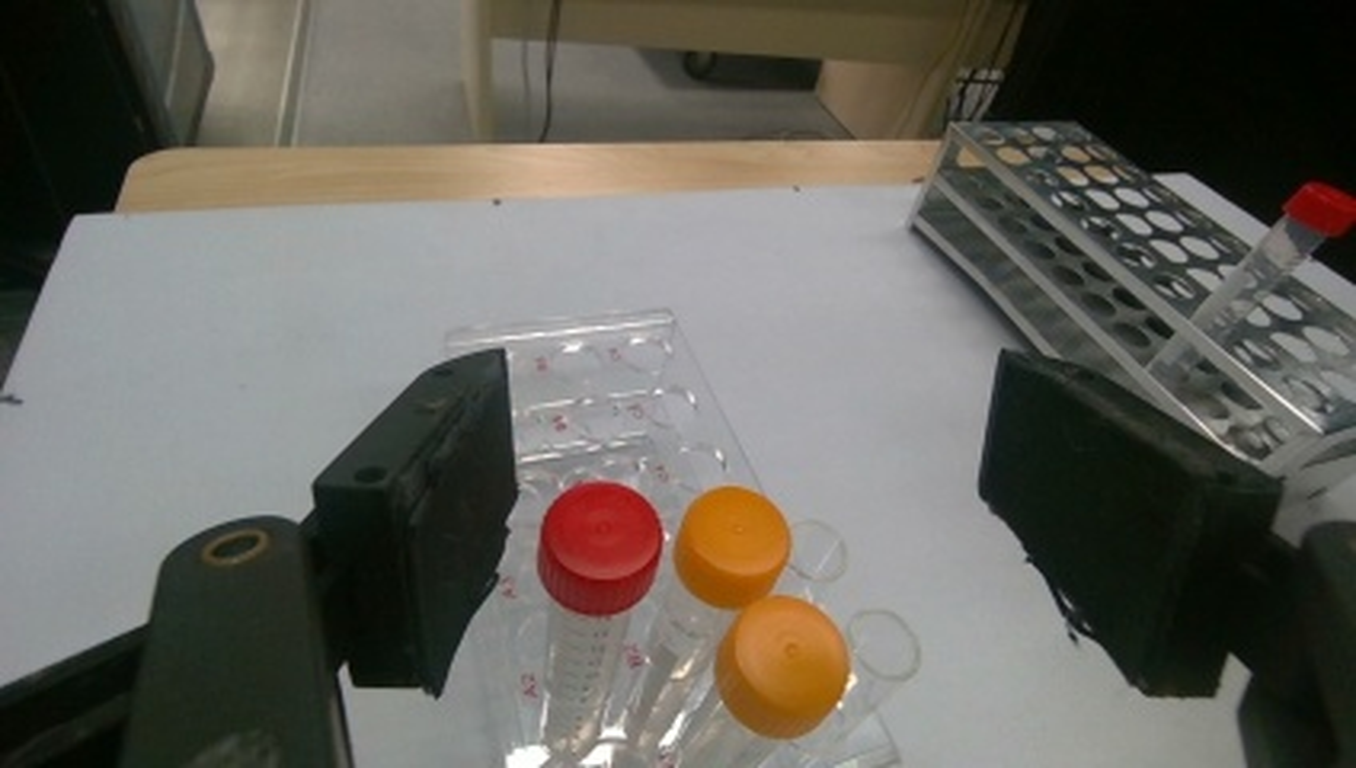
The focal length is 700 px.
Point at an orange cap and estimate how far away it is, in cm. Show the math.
Pixel: (730, 548)
Endpoints: (704, 601), (757, 495)
Size in pixels = sqrt((757 - 704)^2 + (601 - 495)^2) = 119 px
Real size: about 2.2 cm
Depth = focal length * real size / size in pixels = 700 * 2.2 / 119 = 12.9 cm
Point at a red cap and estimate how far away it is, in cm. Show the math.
Pixel: (599, 548)
Endpoints: (599, 484), (599, 612)
Size in pixels = 612 - 484 = 128 px
Real size: about 2.1 cm
Depth = focal length * real size / size in pixels = 700 * 2.1 / 128 = 11.5 cm
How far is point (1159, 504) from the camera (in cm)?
7.3
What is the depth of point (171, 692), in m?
0.048
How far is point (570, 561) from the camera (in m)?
0.111
